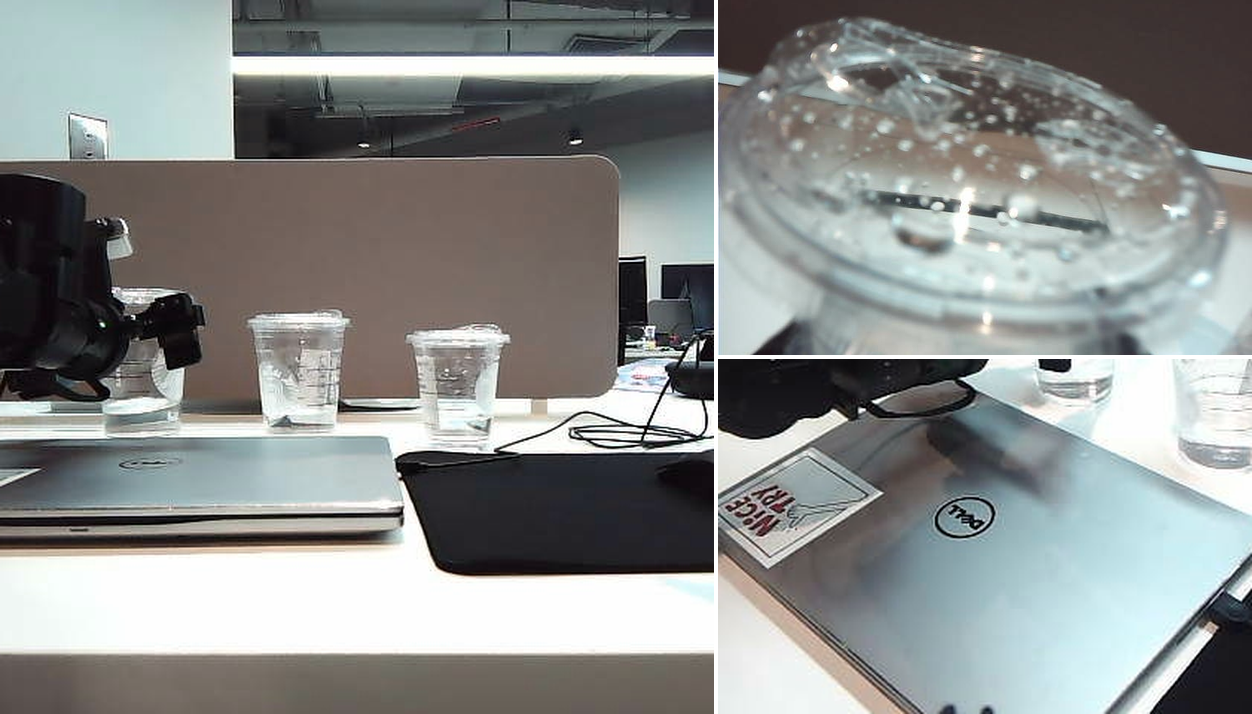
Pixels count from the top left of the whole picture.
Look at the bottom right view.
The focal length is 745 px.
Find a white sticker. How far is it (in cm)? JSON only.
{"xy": [789, 506], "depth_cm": 52.3}
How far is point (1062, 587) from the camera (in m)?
0.443
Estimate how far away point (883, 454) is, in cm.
56.2
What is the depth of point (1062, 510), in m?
0.497
